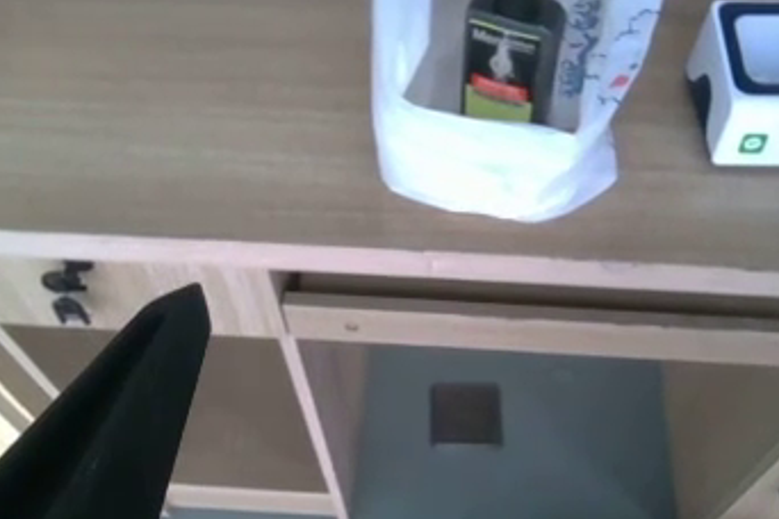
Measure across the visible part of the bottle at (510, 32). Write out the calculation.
Actual size ~ 6.6 cm
Endpoints: (465, 28), (562, 37)
Size in the image = sqrt((562 - 465)**2 + (37 - 28)**2) = 97 px
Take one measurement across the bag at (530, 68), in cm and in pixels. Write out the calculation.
Actual size ~ 17.2 cm
Endpoints: (372, 68), (638, 68)
Size in the image = 638 - 372 = 266 px
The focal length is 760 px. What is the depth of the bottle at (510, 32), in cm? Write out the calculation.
Depth = focal length * actual size / size in the image = 760 * 6.6 / 97 = 51.7 cm
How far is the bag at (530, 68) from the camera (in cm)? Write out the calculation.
Depth = focal length * actual size / size in the image = 760 * 17.2 / 266 = 49.1 cm
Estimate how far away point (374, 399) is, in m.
1.263
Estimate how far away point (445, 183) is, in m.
0.483
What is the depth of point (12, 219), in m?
0.528
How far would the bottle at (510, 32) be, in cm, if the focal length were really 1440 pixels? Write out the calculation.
Depth = focal length * actual size / size in the image = 1440 * 6.6 / 97 = 98.0 cm
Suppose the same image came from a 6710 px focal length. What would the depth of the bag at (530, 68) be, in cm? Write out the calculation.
Depth = focal length * actual size / size in the image = 6710 * 17.2 / 266 = 433.9 cm
